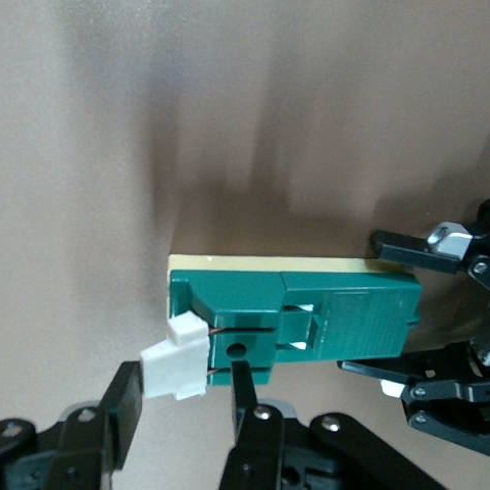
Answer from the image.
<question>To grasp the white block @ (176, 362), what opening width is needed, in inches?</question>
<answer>1.0 inches</answer>
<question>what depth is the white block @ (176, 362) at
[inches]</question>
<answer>6.0 inches</answer>
